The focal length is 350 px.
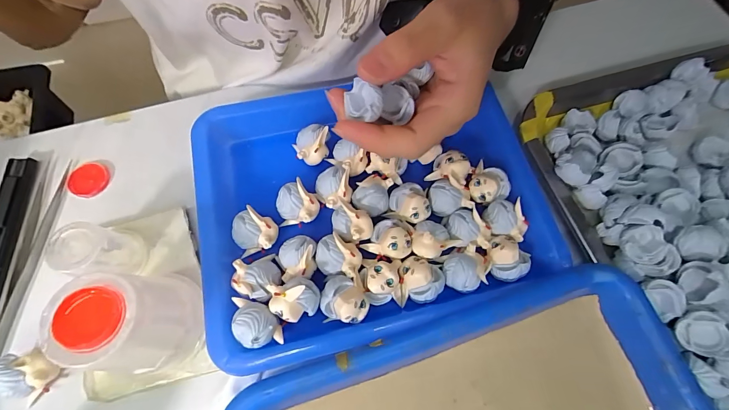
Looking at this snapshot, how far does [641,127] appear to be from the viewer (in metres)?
0.264

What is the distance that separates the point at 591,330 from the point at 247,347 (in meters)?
0.206

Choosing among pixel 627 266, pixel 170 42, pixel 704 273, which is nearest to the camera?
pixel 704 273

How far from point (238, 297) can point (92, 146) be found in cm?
16.9

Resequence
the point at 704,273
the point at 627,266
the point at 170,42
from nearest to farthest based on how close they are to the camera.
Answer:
the point at 704,273 → the point at 627,266 → the point at 170,42

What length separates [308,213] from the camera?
0.730ft

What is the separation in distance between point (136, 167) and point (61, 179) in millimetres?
48

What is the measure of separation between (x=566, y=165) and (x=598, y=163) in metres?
0.036

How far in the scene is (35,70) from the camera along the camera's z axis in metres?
0.515

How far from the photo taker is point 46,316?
0.149 m

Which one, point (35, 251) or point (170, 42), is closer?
point (35, 251)

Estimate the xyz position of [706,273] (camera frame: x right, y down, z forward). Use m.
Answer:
(0.191, 0.038, 0.193)

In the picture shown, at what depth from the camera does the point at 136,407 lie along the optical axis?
0.198 meters

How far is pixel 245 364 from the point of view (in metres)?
0.185

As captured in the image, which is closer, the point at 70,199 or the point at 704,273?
the point at 704,273

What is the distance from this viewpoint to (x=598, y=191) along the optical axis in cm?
23.2

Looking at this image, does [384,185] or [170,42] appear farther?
[170,42]

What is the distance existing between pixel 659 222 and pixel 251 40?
0.936ft

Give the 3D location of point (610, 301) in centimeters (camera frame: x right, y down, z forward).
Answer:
(15.0, 5.9, 21.1)

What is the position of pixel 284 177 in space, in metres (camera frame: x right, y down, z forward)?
(-0.057, -0.020, 0.246)

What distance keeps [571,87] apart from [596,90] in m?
0.022

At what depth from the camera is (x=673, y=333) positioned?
0.202m

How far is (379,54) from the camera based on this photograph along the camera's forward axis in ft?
0.543
